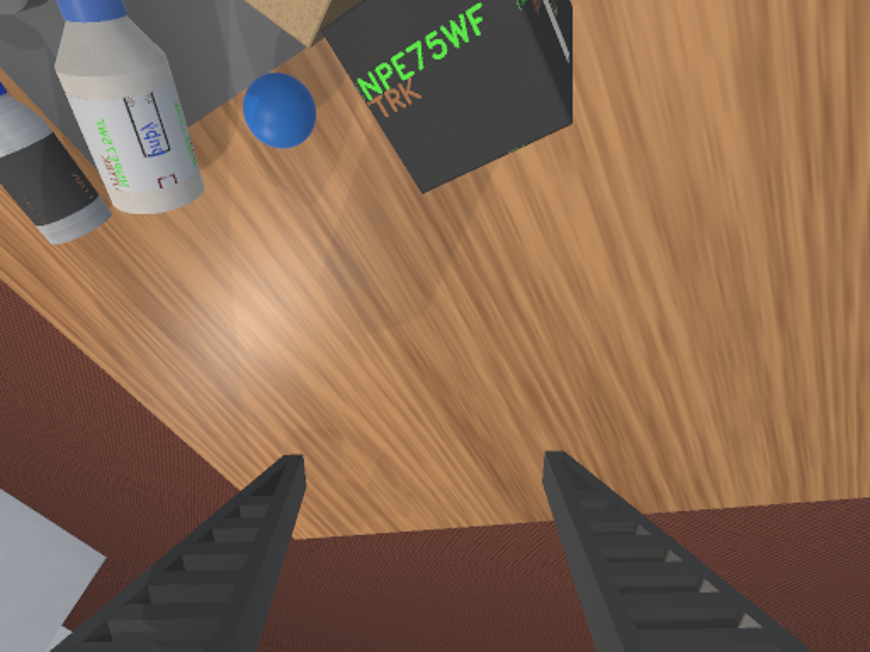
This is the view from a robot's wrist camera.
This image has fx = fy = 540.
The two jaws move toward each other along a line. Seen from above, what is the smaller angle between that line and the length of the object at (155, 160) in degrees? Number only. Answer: 90
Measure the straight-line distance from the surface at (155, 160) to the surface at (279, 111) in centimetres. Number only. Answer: 8.4
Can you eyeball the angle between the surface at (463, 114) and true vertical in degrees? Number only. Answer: 90
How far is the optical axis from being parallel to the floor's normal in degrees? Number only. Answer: 43
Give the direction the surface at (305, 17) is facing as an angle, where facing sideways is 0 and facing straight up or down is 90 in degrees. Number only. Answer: 90
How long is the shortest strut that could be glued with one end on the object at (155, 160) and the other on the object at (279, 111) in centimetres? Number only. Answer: 4.3
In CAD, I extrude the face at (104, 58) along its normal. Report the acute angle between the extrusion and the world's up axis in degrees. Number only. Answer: 45
